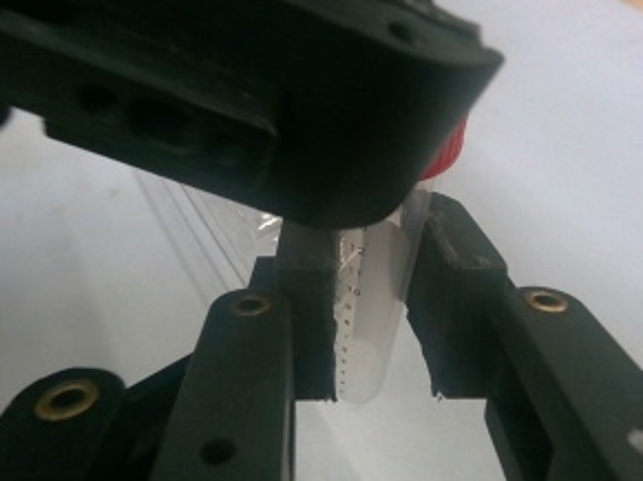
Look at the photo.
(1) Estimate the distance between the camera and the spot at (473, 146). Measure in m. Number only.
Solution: 0.270
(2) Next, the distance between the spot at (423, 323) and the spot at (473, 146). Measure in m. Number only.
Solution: 0.206
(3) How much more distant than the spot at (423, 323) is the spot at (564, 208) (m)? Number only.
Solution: 0.152
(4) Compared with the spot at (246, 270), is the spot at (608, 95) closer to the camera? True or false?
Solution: False
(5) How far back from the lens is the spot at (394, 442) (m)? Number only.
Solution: 0.177
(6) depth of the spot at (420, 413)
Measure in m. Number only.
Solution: 0.183
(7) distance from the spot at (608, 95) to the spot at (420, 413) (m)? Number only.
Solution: 0.237
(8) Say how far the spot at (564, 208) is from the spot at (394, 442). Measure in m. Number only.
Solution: 0.147
